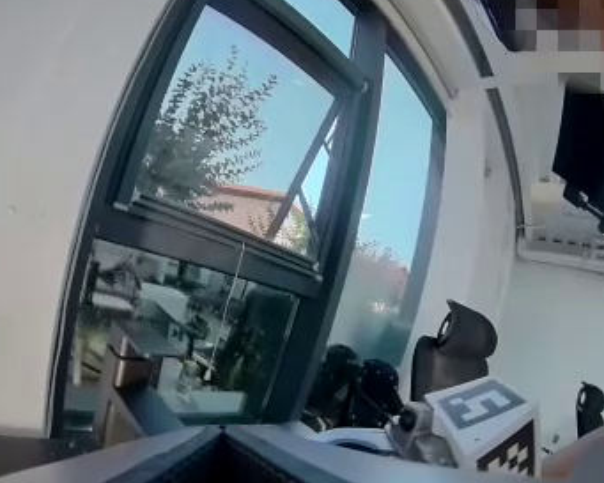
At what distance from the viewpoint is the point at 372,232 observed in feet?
4.434

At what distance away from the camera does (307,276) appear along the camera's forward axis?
3.042 feet

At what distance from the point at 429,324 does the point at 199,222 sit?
140.0 cm

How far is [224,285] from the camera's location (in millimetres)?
869

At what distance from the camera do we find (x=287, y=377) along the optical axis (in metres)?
0.925

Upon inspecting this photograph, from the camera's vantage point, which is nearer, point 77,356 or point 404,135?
point 77,356

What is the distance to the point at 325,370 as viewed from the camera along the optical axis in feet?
4.181

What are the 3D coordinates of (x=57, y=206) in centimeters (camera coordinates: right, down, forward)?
(-26.4, -5.4, 22.2)

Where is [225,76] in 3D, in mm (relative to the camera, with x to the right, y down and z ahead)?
(-202, -516, 767)

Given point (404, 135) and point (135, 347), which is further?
point (404, 135)

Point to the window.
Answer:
(238, 202)

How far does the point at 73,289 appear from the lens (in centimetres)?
38.2

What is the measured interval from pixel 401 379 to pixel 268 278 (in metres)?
1.103

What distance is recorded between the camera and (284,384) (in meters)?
0.921

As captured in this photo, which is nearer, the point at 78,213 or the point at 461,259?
the point at 78,213

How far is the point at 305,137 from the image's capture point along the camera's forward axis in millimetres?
1007

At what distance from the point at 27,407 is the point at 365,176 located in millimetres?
1134

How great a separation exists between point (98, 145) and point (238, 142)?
1.903ft
